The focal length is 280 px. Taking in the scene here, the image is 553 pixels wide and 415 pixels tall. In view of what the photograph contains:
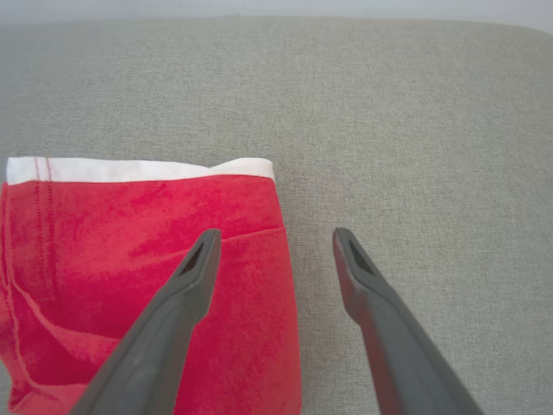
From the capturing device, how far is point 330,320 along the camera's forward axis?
0.615ft

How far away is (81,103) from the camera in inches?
10.03

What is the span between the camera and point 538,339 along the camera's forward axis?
0.18m

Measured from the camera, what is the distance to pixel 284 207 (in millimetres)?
212

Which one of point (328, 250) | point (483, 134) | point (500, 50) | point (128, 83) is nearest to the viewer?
point (328, 250)

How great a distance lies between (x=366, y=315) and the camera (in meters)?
0.07

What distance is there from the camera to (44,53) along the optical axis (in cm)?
29.2

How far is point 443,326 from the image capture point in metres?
0.19

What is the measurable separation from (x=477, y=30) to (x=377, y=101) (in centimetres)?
18.0

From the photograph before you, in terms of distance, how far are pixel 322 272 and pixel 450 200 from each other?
117 millimetres

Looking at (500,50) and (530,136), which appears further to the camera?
(500,50)

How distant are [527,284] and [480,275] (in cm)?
3.7

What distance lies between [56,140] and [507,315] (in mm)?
375

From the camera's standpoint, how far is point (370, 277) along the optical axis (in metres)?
0.08

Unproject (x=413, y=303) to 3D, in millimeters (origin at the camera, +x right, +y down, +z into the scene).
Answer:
(94, 66, 190)

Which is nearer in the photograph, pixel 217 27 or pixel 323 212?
pixel 323 212

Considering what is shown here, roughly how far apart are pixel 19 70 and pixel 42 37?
0.195ft

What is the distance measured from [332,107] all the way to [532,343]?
23.2 centimetres

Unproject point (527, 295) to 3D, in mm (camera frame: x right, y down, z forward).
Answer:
(181, 63, 192)

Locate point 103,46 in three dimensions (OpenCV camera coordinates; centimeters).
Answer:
(-18.1, -16.9, 29.3)

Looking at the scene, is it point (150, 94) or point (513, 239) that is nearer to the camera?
point (513, 239)

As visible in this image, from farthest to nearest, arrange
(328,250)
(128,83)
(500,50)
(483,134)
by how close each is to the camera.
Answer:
(500,50) → (128,83) → (483,134) → (328,250)

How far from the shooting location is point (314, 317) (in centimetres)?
18.7
